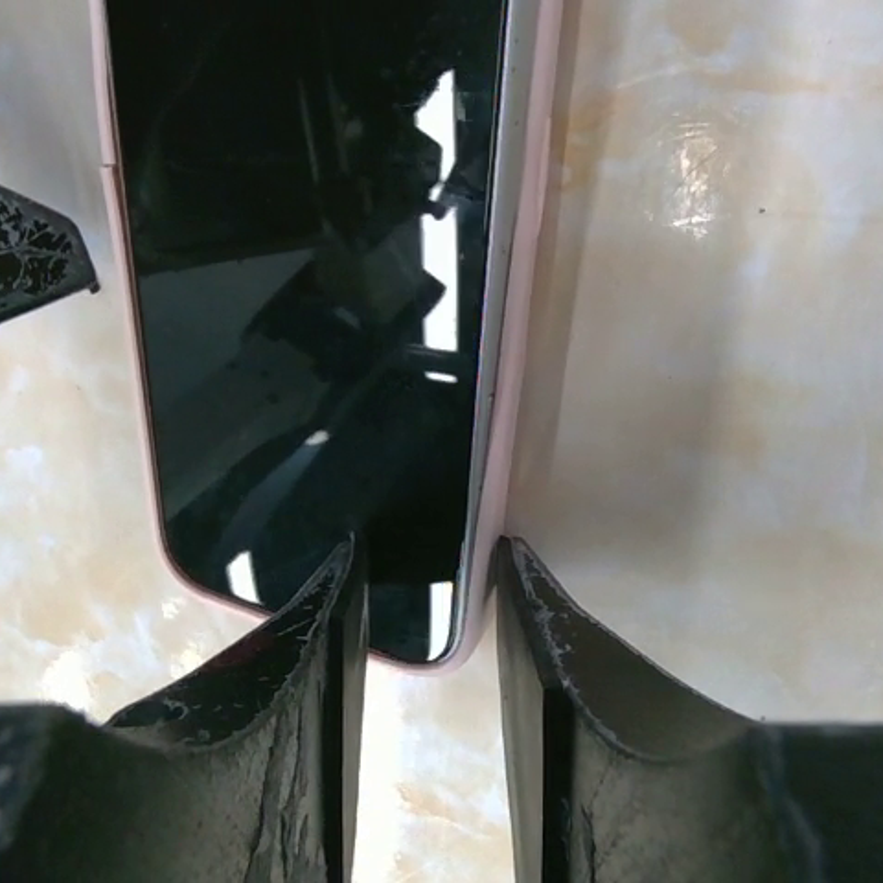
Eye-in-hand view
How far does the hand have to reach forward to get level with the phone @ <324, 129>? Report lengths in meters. approx. 0.037 meters
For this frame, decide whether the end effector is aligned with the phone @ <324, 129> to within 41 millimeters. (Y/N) N
